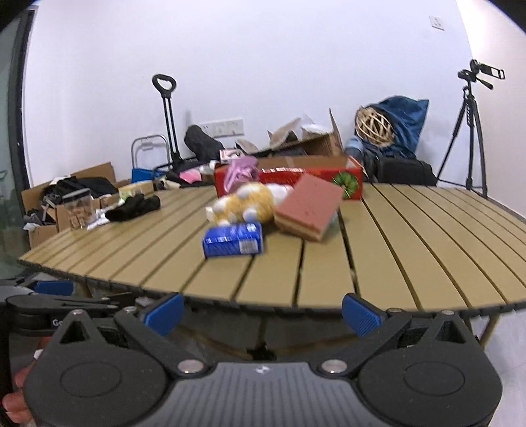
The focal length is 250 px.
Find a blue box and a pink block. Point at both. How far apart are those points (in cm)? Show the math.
Blue box: at (233, 239), depth ~ 30.3 cm
Pink block: at (307, 207), depth ~ 33.9 cm
Gap across the image ~ 10.9 cm
Depth gap = 33.9 - 30.3 = 3.6 cm
Total distance = sqrt(gap across the image**2 + depth gap**2) = sqrt(10.9**2 + 3.6**2) = 11.5 cm
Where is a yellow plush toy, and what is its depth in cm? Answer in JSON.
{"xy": [246, 203], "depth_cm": 34.2}
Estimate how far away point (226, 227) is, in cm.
33.5
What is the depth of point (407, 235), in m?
0.33
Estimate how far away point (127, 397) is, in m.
0.04
